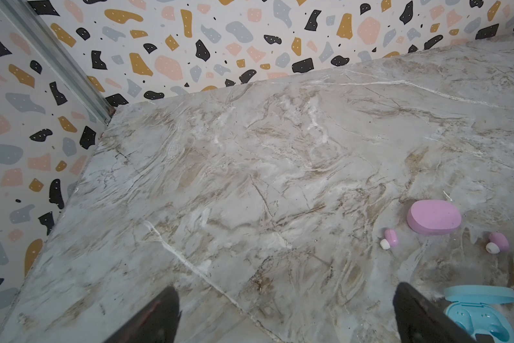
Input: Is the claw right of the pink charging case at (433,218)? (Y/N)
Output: N.
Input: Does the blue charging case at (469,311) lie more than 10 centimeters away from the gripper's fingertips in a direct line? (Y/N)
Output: Y.
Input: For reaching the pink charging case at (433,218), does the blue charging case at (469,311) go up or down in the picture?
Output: up
